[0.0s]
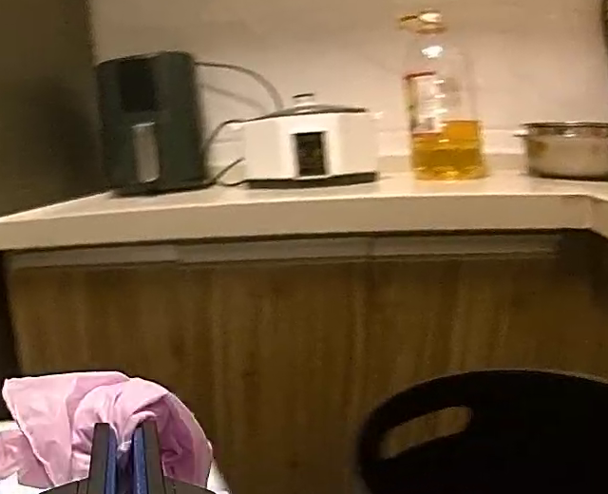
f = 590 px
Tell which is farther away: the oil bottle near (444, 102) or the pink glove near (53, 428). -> The oil bottle
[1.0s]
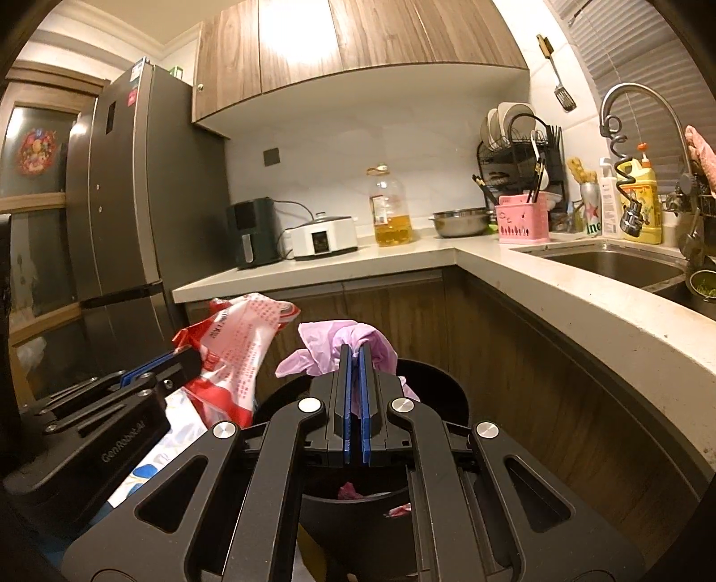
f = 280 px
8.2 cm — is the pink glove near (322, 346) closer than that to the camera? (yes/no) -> No
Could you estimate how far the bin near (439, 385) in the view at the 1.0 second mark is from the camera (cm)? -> 29.2 cm
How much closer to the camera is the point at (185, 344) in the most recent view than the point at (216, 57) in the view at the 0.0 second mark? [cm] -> 119.8 cm
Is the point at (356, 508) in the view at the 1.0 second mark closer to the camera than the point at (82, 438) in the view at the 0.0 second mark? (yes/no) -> No
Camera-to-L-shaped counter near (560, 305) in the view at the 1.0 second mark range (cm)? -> 23.5 cm
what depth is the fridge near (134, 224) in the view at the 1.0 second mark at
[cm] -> 68.6 cm
